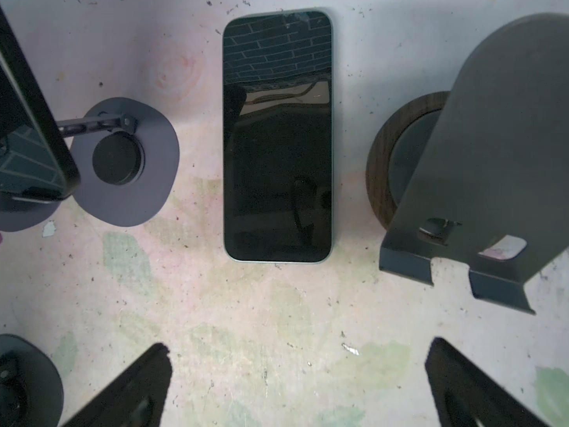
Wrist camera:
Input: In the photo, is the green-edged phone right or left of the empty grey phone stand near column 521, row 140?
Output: left
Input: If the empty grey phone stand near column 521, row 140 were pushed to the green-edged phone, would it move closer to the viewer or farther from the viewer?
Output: farther
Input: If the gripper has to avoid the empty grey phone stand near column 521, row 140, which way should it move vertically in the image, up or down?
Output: down
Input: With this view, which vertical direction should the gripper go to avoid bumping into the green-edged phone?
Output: down
